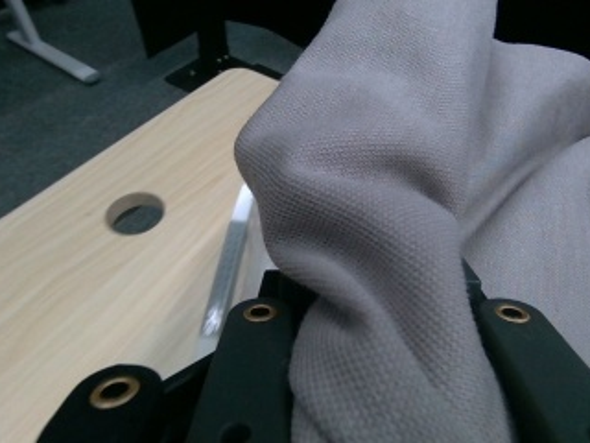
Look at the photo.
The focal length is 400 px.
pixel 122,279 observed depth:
12.7 inches
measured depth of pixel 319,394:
2.4 inches
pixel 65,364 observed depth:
11.1 inches
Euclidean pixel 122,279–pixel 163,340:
2.5 inches
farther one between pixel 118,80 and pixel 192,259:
pixel 118,80
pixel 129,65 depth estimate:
69.6 inches
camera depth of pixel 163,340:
11.6 inches
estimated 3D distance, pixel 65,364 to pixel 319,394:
11.1 inches
